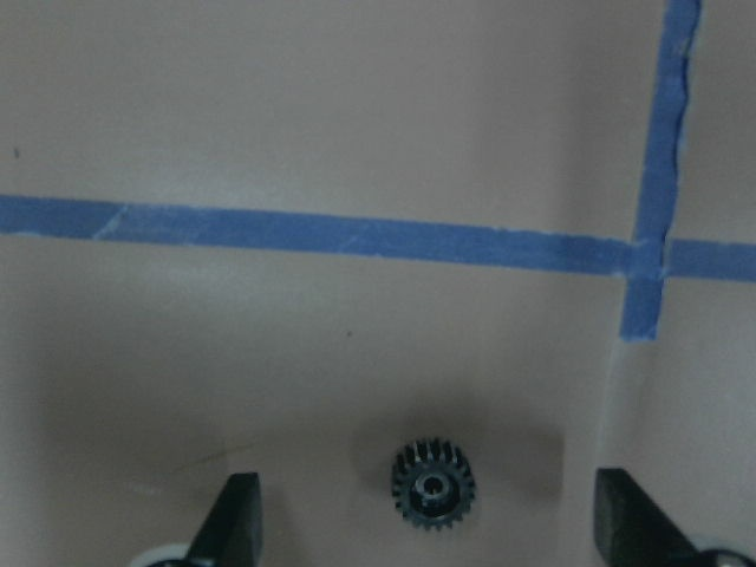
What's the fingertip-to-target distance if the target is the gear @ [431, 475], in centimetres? 1.6
